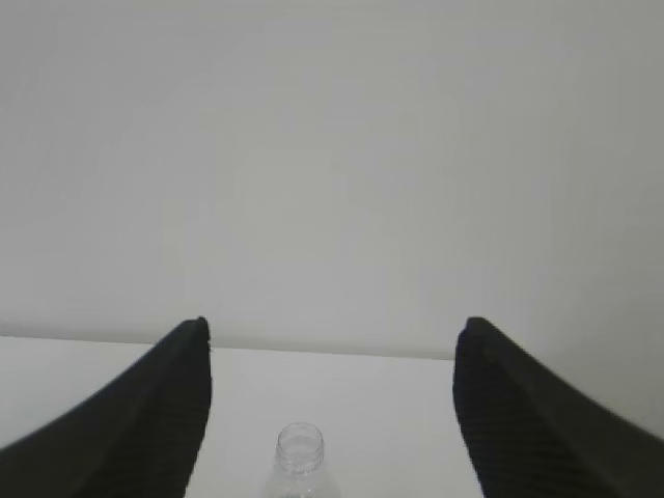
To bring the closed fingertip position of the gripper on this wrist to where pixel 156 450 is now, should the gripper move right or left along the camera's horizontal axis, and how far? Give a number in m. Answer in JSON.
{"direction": "left", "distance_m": 0.029}

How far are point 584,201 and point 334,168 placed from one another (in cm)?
25.8

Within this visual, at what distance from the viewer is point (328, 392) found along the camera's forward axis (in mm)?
578

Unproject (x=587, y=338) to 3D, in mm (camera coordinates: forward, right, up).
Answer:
(611, 301, -129)

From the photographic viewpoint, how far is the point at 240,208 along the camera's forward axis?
0.553 m

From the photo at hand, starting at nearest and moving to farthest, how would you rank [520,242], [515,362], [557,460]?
[557,460]
[515,362]
[520,242]

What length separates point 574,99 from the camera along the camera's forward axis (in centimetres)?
47.3

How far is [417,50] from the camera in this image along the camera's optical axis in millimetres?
459

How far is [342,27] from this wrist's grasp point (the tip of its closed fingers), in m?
0.390

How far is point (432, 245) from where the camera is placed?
56.4 cm

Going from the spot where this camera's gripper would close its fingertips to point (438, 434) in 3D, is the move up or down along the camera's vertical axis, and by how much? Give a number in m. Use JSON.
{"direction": "down", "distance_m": 0.185}

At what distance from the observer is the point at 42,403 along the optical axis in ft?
1.832

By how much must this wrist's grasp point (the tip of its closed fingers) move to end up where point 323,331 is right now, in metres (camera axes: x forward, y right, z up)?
(0.512, -0.013, -0.100)

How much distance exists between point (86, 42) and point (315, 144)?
0.754 feet

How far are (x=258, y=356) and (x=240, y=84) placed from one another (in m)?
0.329

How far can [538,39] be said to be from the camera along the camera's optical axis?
0.450m

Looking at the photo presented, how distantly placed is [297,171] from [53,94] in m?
0.247

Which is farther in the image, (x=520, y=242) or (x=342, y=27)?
(x=520, y=242)

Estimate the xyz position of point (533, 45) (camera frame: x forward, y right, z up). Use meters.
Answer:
(0.452, 0.175, 0.163)

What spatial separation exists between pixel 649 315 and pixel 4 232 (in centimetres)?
74.2

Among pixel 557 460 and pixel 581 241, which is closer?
pixel 557 460

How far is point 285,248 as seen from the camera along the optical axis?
576mm

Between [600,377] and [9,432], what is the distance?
671mm

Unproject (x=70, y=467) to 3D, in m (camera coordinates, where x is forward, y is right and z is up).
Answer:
(0.065, -0.033, -0.030)

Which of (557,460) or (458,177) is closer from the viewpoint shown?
(557,460)

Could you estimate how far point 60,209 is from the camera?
56.5cm

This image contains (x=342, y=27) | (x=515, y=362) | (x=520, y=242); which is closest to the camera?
(x=515, y=362)
